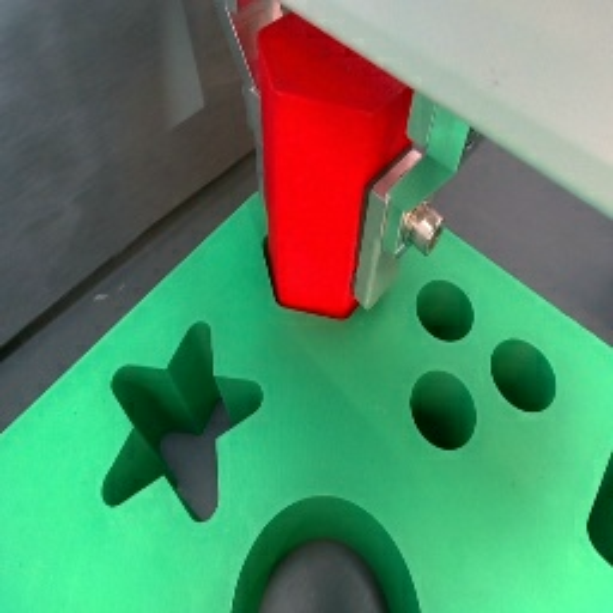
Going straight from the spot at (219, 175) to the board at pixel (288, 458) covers 176 millimetres.
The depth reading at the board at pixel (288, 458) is 122 millimetres.
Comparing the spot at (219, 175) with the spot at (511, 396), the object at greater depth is the spot at (219, 175).
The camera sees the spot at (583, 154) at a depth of 60 millimetres.
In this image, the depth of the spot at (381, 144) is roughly 104 millimetres.
